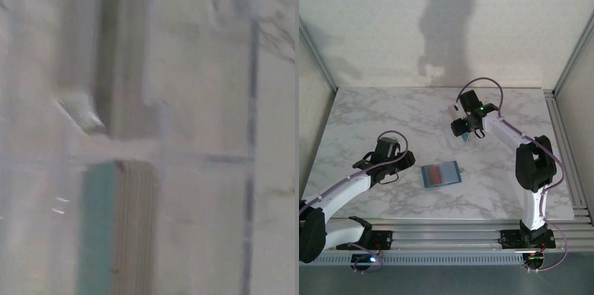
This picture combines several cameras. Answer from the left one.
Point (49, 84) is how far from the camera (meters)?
Estimated at 0.200 m.
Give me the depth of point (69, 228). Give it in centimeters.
Maybe 19.2 cm.
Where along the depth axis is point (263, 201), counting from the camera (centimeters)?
20.4 cm, roughly.
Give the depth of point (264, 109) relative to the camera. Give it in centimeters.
About 21.0 cm from the camera.
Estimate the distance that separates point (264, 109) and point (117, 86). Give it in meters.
0.071 m or so.
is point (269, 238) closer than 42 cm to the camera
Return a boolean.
true
